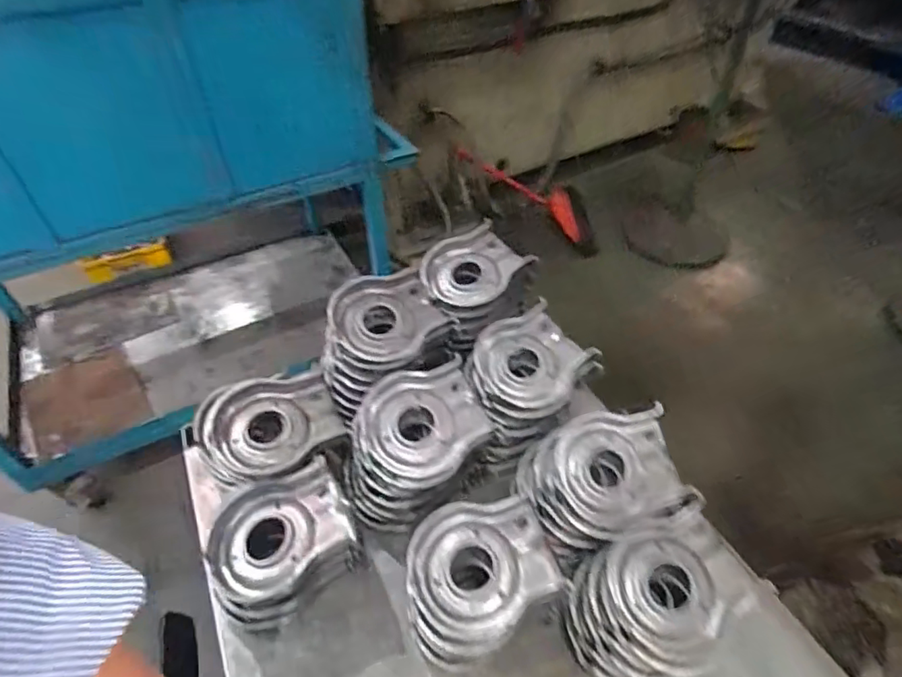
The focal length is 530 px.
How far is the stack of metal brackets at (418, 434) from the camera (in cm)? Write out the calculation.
Edges: (406, 371), (406, 530)
Physical span ~ 16.5 cm
Apparent span = 530 - 371 = 159 px
Depth = focal length * physical span / apparent span = 530 * 16.5 / 159 = 55.0 cm
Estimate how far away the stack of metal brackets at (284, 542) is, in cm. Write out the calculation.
Edges: (211, 586), (351, 512)
Physical span ~ 15.2 cm
Apparent span = sqrt((351 - 211)**2 + (586 - 512)**2) = 158 px
Depth = focal length * physical span / apparent span = 530 * 15.2 / 158 = 51.0 cm
